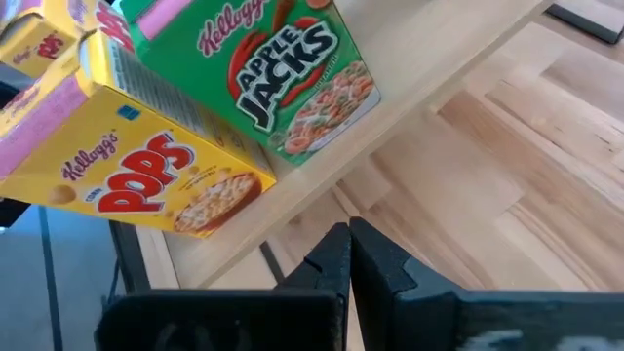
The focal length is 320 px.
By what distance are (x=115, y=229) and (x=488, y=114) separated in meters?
0.56

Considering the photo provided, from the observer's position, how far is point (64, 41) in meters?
0.20

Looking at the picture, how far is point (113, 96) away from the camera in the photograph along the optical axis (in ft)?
0.40

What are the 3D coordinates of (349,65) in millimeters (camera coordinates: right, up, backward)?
(17, 58, -165)

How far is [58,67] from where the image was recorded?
0.13 m

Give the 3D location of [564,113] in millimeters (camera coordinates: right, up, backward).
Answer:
(228, 58, -289)

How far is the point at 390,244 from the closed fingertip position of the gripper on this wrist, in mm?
29

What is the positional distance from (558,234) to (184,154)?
29.4 cm

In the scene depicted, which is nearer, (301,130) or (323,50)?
(323,50)

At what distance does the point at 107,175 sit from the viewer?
149 mm

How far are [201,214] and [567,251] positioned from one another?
288 mm

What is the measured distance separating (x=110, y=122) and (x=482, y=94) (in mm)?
330

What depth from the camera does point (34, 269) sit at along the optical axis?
2.43 m

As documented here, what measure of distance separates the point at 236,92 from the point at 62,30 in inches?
5.69

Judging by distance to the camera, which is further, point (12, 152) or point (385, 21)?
point (385, 21)

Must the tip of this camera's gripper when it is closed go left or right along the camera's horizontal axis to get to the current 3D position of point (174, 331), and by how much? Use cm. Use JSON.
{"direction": "left", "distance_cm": 2.7}

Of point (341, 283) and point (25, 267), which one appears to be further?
point (25, 267)

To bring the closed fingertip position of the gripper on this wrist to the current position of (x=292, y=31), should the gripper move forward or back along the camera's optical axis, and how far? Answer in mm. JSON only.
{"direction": "forward", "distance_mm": 26}

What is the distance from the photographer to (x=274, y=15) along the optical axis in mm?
126

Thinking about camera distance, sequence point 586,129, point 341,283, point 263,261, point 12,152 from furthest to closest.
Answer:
1. point 263,261
2. point 586,129
3. point 12,152
4. point 341,283

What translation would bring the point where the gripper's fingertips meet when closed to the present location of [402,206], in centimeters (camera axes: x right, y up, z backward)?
(7.7, -1.3, -21.7)

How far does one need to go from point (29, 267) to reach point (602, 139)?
342.9 cm

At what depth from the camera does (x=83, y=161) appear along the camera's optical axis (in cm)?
13.8

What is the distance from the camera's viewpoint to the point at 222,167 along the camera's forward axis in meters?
0.18

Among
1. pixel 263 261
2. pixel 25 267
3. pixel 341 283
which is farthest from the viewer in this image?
pixel 25 267

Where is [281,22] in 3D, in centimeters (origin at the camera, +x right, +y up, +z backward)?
(-1.5, 6.3, -13.0)

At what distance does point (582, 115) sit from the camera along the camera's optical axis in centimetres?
28.2
